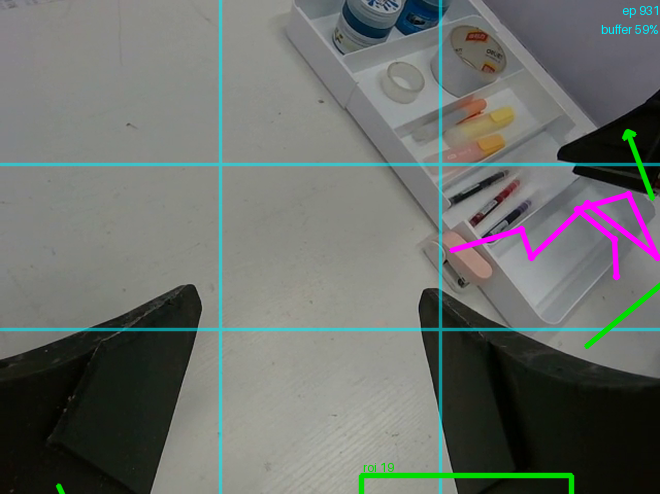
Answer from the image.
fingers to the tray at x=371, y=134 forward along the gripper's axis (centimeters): 30.8
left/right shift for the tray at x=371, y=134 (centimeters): 5.9 to the right
